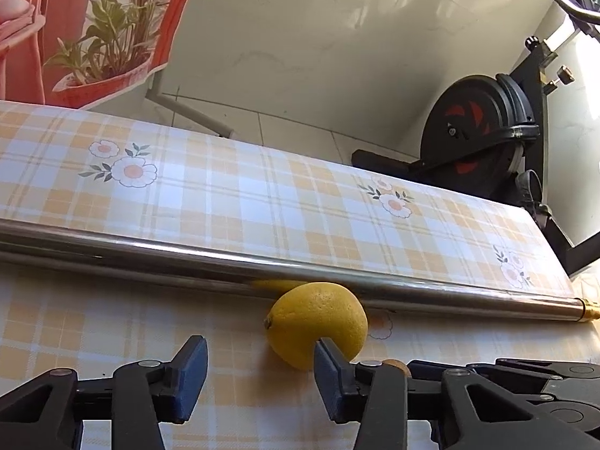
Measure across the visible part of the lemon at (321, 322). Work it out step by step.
Real span ≈ 6.0 cm
Opposite edges: (266, 337), (364, 312)
Span in pixels = √((364 − 266)² + (337 − 312)²) = 101 px
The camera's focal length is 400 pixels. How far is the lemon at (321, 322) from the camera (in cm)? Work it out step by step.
Distance from the camera = focal length × real span ÷ span in pixels = 400 × 6.0 ÷ 101 = 23.8 cm
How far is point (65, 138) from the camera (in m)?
0.321
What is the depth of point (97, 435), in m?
0.185
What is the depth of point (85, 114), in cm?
36.2
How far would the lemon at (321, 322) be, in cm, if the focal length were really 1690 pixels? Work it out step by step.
Distance from the camera = focal length × real span ÷ span in pixels = 1690 × 6.0 ÷ 101 = 100.4 cm
